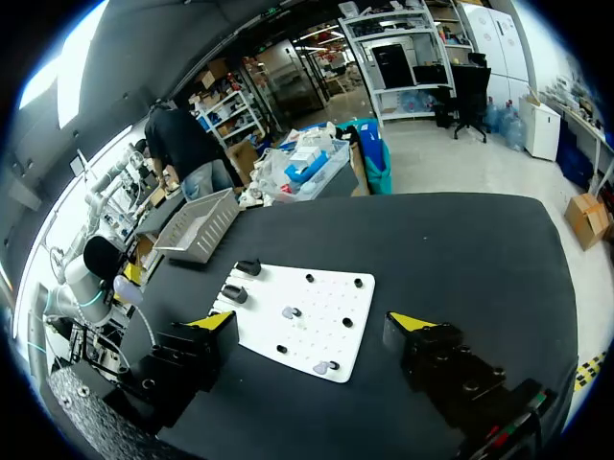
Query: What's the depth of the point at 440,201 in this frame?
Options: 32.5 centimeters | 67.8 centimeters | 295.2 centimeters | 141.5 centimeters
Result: 32.5 centimeters
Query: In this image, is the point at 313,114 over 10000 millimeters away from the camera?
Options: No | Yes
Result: No
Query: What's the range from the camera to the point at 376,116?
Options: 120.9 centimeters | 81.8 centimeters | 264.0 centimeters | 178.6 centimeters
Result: 264.0 centimeters
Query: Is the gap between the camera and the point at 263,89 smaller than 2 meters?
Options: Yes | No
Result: No
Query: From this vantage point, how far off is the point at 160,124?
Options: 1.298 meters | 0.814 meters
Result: 0.814 meters
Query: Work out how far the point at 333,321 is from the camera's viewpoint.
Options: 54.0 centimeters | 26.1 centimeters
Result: 26.1 centimeters
